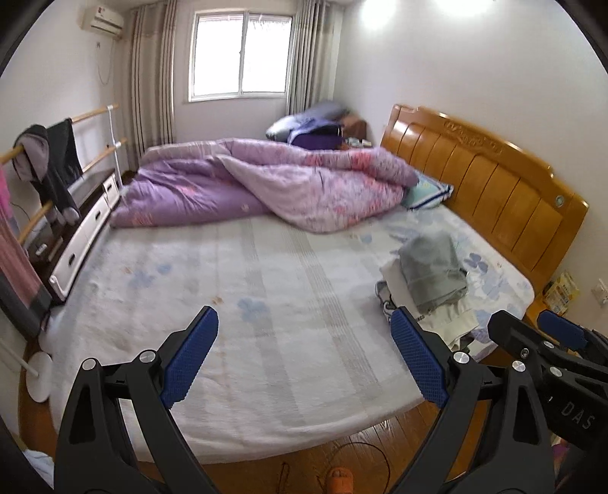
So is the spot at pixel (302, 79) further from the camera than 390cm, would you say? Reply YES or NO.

NO.

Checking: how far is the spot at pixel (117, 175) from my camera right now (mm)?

I'd estimate 1791mm.

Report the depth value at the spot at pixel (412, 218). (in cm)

About 114.1cm.

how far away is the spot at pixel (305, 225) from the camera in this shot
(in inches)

The spot at pixel (305, 225) sits about 37.7in away.

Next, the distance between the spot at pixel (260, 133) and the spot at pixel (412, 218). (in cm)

245.4cm

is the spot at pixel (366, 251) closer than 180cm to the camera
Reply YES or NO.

YES.

